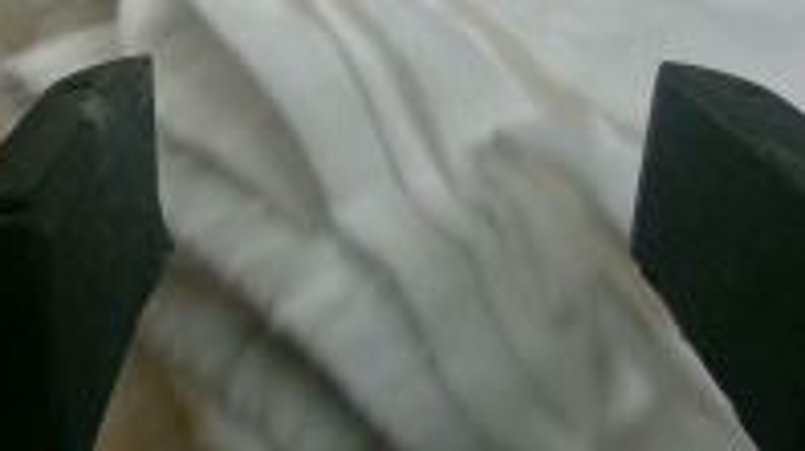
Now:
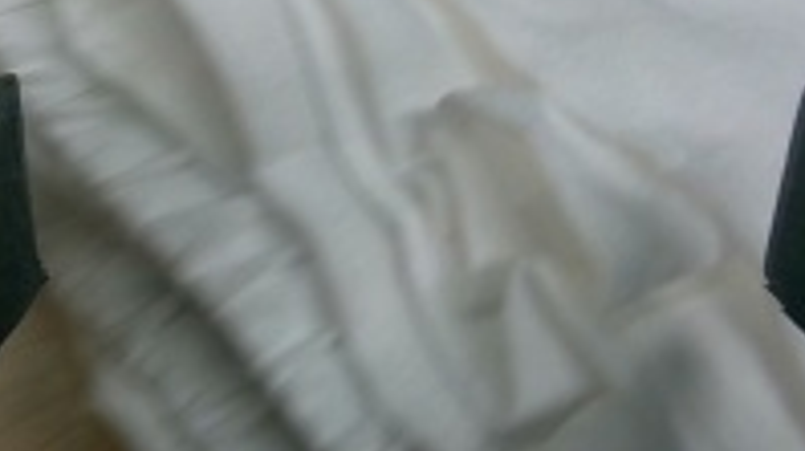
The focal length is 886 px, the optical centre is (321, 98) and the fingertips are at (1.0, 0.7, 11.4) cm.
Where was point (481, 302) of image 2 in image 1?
[560, 315]
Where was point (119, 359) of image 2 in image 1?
[223, 403]
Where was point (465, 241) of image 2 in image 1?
[537, 258]
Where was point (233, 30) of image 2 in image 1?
[297, 78]
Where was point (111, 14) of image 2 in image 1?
[177, 73]
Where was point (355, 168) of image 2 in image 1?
[426, 199]
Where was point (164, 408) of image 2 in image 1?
[272, 446]
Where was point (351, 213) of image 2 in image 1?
[429, 241]
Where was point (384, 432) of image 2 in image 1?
[486, 449]
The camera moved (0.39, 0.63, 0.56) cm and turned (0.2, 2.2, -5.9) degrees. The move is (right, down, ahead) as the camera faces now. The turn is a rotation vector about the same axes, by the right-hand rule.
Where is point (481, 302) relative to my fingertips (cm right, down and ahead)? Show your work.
Match in image 1: (560, 315)
Lens distortion: small
Corrected for the turn = (560, 315) rotated by (-0.2, -2.2, 5.9) degrees = (501, 338)
Parallax in y = 338 − 302 = 36 px
Pixels from centre = 338 − 98 = 240 px
Depth = (focal length × move down − pixels from centre × move ahead) ÷ parallax = (886 × 0.63 − 240 × 0.56) ÷ 36 = (558.18 − 134.4) ÷ 36 = 423.78 ÷ 36 = 11.8 cm
Right of the camera = (x − centre x) × depth ÷ focal length = (481 − 321) × 11.8 ÷ 886 = 2.1 cm
Down from the camera = (y − centre y) × depth ÷ focal length = (302 − 98) × 11.8 ÷ 886 = 2.7 cm
From the fingertips = (right, down, depth) − fingertips = (2.1, 2.7, 11.8) − (1.0, 0.7, 11.4) = (1.1, 2.0, 0.4) cm
If I closed now, would that point be between the fingertips? no
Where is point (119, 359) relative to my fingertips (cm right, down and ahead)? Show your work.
Match in image 1: (223, 403)
Lens distortion: small
Corrected for the turn = (223, 403) rotated by (-0.2, -2.2, 5.9) degrees = (157, 395)
Parallax in x = 157 − 119 = 38 px
Pixels from centre = 157 − 321 = -164 px
Depth = (focal length × move right − pixels from centre × move ahead) ÷ parallax = (886 × 0.39 − (-164) × 0.56) ÷ 38 = (345.54 − (-91.84)) ÷ 38 = 437.38 ÷ 38 = 11.5 cm
Right of the camera = (x − centre x) × depth ÷ focal length = (119 − 321) × 11.5 ÷ 886 = -2.6 cm
Down from the camera = (y − centre y) × depth ÷ focal length = (359 − 98) × 11.5 ÷ 886 = 3.4 cm
From the fingertips = (right, down, depth) − fingertips = (-2.6, 3.4, 11.5) − (1.0, 0.7, 11.4) = (-3.6, 2.7, 0.1) cm
If I closed now, would that point be between the fingertips? no
